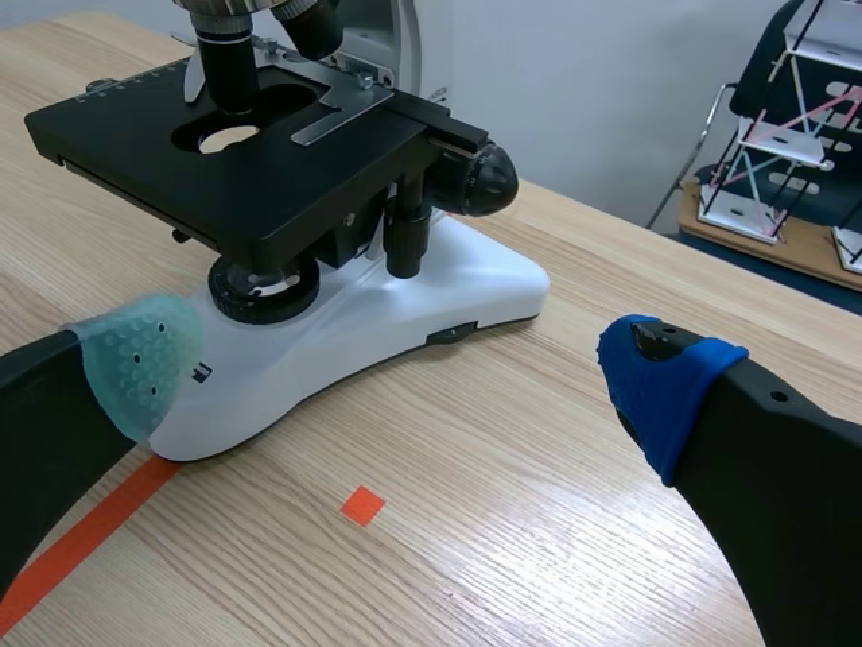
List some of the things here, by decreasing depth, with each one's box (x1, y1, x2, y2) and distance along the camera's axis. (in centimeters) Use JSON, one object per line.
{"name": "dark blue chair", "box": [648, 0, 862, 314], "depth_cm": 121.4}
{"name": "white model shelf structure", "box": [698, 0, 862, 274], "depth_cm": 89.1}
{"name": "orange tape square", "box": [341, 487, 385, 527], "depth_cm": 31.9}
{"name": "orange tape strip", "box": [0, 457, 182, 639], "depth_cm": 27.9}
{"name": "black and white microscope", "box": [0, 0, 550, 590], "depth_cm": 23.3}

